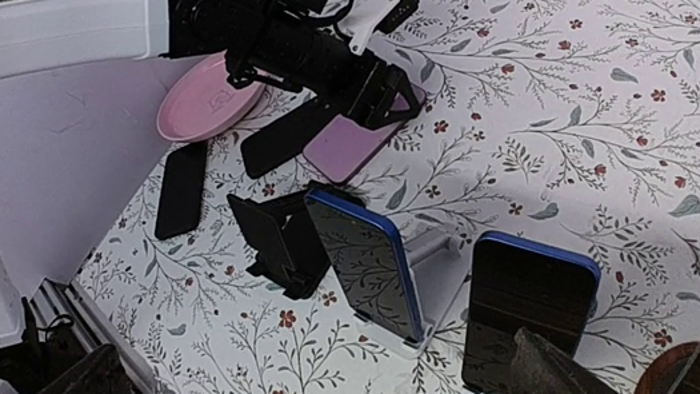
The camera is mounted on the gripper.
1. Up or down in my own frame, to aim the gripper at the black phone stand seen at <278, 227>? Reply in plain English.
In the tool frame, the vertical direction toward the black phone stand seen at <278, 227> is down.
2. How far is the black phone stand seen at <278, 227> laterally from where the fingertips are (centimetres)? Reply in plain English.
Roughly 3 centimeters left for the black phone stand seen at <278, 227>.
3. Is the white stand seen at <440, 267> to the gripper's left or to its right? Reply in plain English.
That's right.
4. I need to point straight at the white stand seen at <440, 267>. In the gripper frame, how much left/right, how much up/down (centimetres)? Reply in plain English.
To line the gripper up with the white stand seen at <440, 267> in its own frame, it should move 11 centimeters right and 17 centimeters down.
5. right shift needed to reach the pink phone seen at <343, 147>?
yep
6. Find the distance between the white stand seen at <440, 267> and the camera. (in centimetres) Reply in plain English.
Roughly 37 centimeters.
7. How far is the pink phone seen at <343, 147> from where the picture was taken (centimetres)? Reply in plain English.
I'd estimate 51 centimeters.
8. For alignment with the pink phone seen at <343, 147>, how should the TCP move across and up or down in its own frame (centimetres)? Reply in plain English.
To center the pink phone seen at <343, 147> on the tool axis, the gripper moves 3 centimeters right and 14 centimeters down.
